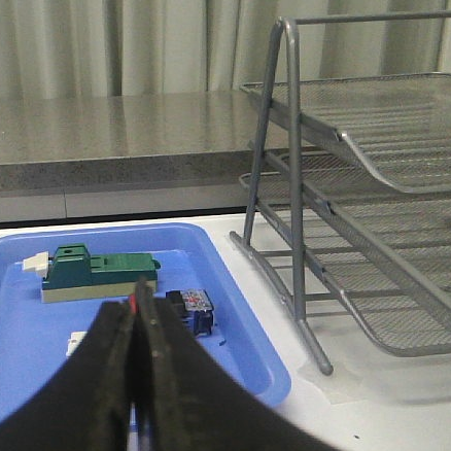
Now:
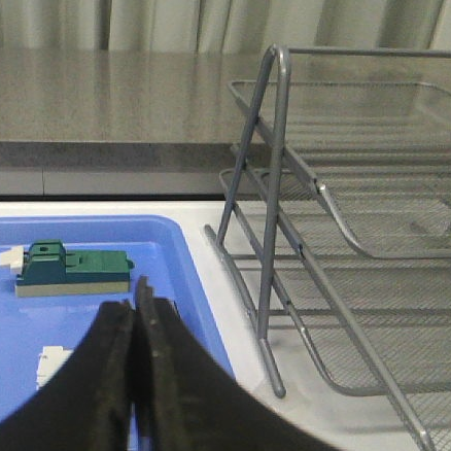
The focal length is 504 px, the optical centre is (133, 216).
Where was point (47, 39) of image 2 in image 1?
[63, 90]
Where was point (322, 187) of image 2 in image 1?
[344, 134]
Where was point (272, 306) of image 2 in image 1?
[308, 290]
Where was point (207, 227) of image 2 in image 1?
[232, 233]
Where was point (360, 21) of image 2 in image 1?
[365, 48]
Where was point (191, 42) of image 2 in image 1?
[201, 85]
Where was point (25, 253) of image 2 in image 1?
[50, 258]
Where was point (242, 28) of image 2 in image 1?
[250, 64]
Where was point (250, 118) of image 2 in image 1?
[264, 103]
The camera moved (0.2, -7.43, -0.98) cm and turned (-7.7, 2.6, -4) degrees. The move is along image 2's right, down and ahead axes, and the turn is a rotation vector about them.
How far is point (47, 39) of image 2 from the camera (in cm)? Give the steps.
Match in image 1: (63, 90)
Lens distortion: small
Corrected for the turn = (63, 90) rotated by (7.7, -2.6, 4) degrees = (48, 8)
Shift in y = 8 − 39 = -31 px
Pixels from centre = 8 − 216 = -208 px
Depth = (focal length × move down − pixels from centre × move ahead) / shift = (504 × (-7.43) − (-208) × (-0.98)) / (-31) = (-3744.72 − 203.84) / (-31) = -3948.56 / (-31) = 127.4 cm
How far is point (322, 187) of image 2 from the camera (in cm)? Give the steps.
Match in image 1: (344, 134)
Lens distortion: small
Corrected for the turn = (344, 134) rotated by (7.7, -2.6, 4) degrees = (331, 79)
Shift in y = 79 − 187 = -108 px
Pixels from centre = 79 − 216 = -137 px
Depth = (focal length × move down − pixels from centre × move ahead) / shift = (504 × (-7.43) − (-137) × (-0.98)) / (-108) = (-3744.72 − 134.26) / (-108) = -3878.98 / (-108) = 35.9 cm
